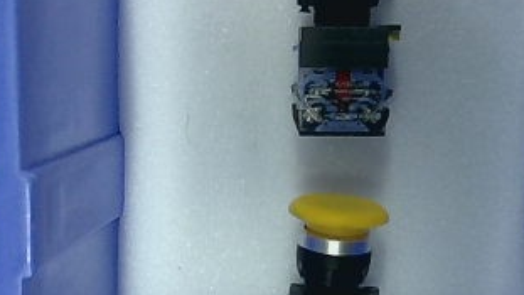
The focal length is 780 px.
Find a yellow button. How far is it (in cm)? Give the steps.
Position in the image: (331, 214)
Opposite edges: (297, 216), (388, 216)
Size in pixels = 388 - 297 = 91 px
Physical size ≈ 3.5 cm
Distance from the camera = focal length · physical size / size in pixels = 780 · 3.5 / 91 = 30.0 cm
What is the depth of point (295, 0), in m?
0.307
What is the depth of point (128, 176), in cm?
31.7
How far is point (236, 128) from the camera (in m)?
0.315
